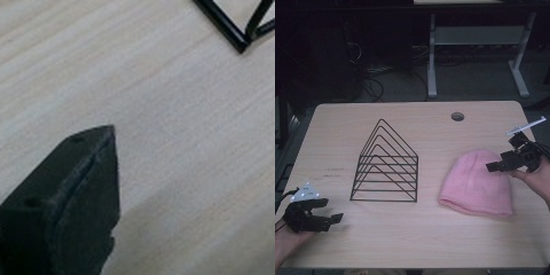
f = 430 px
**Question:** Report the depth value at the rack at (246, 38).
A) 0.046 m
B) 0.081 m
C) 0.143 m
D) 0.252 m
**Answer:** C

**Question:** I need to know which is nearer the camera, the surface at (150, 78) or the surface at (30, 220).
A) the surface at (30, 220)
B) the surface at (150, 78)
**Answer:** A

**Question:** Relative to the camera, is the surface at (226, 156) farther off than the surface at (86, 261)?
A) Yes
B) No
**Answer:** A

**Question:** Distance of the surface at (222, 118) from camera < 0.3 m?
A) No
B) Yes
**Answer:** B

